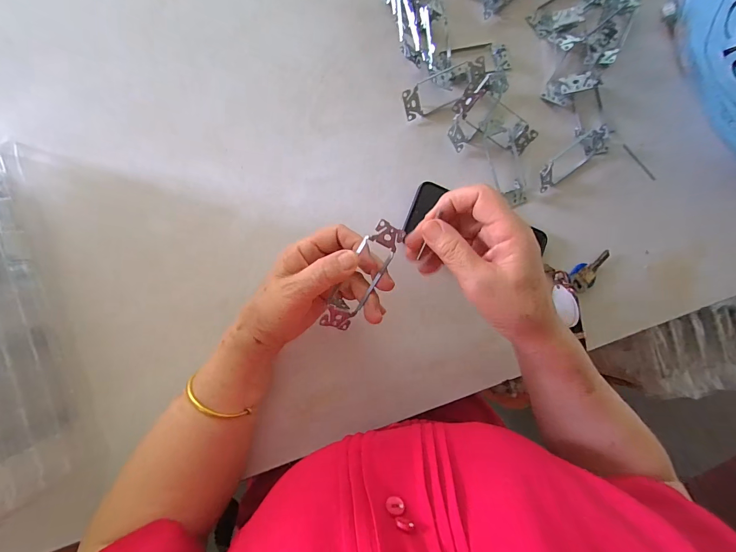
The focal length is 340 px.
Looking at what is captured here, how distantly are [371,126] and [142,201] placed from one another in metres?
0.27

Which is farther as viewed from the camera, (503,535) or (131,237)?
(131,237)

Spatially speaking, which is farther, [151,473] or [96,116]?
[96,116]

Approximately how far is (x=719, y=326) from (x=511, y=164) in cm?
74.2

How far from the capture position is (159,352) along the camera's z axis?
361mm

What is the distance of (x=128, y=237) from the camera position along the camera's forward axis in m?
0.37

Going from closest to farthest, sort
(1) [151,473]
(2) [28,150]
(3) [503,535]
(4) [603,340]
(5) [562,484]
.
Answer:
(3) [503,535]
(5) [562,484]
(1) [151,473]
(2) [28,150]
(4) [603,340]

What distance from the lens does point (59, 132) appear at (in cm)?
36.5

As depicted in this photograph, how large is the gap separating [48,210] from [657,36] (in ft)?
2.52

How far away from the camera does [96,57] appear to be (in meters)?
0.37

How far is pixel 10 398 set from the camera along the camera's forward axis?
0.28 meters

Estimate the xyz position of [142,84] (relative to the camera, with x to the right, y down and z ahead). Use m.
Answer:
(-0.250, -0.213, 0.377)

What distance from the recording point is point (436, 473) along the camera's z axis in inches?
9.59

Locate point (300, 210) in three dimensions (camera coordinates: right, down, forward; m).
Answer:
(-0.077, -0.074, 0.384)

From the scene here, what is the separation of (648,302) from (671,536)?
30.7 cm

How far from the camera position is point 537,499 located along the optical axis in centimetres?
22.3

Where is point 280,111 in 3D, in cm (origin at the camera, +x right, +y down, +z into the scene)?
(-10.0, -18.9, 39.1)

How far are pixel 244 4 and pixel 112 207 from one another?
28.1cm

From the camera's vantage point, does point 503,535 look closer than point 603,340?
Yes

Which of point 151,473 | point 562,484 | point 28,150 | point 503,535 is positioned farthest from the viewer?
point 28,150

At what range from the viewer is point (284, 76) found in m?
0.40

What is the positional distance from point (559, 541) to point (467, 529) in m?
0.05

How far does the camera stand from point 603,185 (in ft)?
1.43
